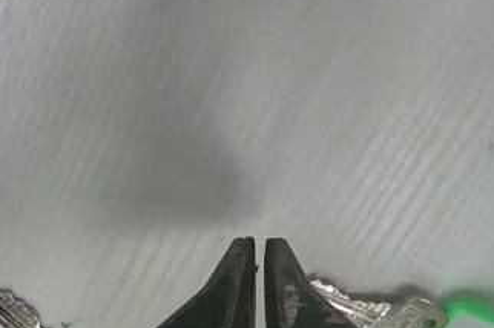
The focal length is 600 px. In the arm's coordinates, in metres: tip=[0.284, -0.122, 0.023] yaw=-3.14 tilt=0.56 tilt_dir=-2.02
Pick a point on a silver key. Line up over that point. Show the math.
Silver key: at (14, 313)
Where the gripper would land: (244, 227)
Offset right in the picture ≈ -0.061 m
Offset up in the picture ≈ -0.017 m
Picture right, in the arm's axes = (cos(yaw), sin(yaw)) = (cos(-3.14), sin(-3.14)) = (-1.000, -0.002)
Picture up, in the arm's axes = (-sin(yaw), cos(yaw)) = (0.002, -1.000)
Move = offset right × picture right + offset up × picture up = -0.061 × (-1.000, -0.002) + (-0.017) × (0.002, -1.000) = (0.061, 0.017) m
Target = tip + move = (0.284, -0.122) + (0.061, 0.017) = (0.345, -0.105) m
Distance to move = √(0.061² + 0.017²) = 0.063 m
Lined up already (within 0.02 m)? 0.063 ≥ 0.02, so no
